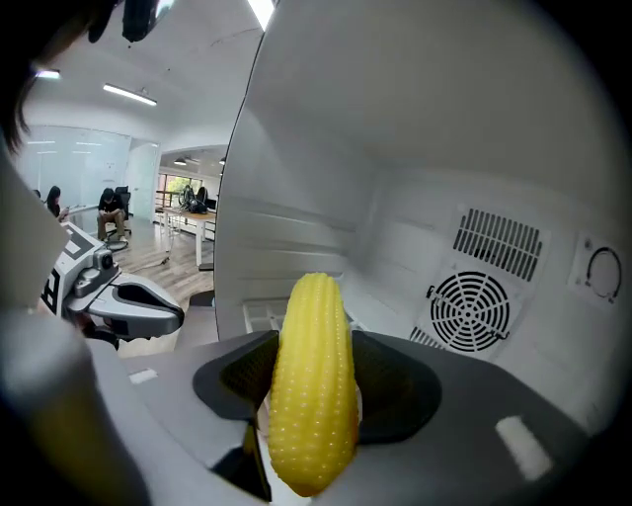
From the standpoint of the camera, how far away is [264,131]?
0.127m

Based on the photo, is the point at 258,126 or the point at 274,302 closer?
the point at 258,126

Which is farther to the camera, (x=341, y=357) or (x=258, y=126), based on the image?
(x=258, y=126)

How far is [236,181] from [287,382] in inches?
6.97

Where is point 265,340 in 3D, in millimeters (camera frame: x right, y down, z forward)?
(-30, 49, 77)

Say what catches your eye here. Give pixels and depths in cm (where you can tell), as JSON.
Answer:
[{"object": "corn", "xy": [311, 380], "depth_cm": 6.8}, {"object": "fan grille", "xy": [472, 313]}]

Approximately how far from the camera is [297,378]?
69 mm

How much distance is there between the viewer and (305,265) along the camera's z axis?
0.696 feet

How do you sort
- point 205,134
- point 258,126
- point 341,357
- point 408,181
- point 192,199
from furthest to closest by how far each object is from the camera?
point 205,134, point 192,199, point 408,181, point 258,126, point 341,357

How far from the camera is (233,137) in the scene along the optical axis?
118 mm

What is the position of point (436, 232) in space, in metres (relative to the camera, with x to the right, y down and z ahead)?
(0.144, -0.026, 0.149)

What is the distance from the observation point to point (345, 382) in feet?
0.234

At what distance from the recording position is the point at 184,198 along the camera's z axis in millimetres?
1739

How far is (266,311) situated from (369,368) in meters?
0.144

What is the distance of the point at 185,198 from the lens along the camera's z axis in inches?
68.22

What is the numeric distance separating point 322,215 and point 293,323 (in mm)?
142

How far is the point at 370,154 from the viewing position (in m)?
0.163

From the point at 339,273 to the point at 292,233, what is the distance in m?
0.110
